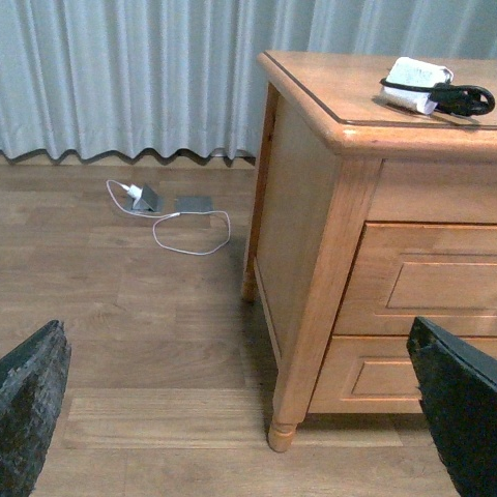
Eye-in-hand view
Query: How far does the hand need to go straight ahead to be even with the drawer at (452, 274) in centimetres? Number only.
Result: 28.5
Query: On which side, left or right, of the fingers is the drawer at (452, 274)?
Result: right
